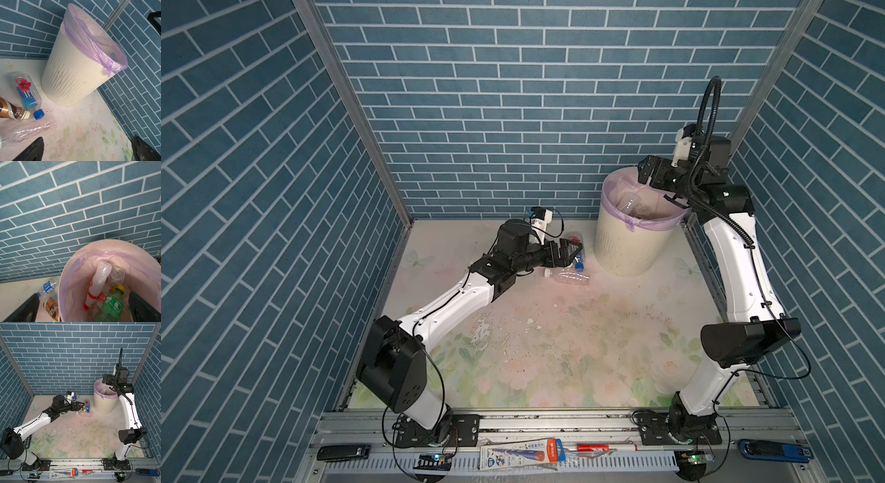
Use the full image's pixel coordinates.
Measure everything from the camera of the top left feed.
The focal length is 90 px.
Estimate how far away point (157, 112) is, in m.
0.554
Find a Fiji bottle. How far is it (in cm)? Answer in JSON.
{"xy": [27, 93], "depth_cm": 30.6}
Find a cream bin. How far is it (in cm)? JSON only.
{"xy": [73, 77], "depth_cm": 29.3}
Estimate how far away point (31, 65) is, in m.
0.438
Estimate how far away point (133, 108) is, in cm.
63.2
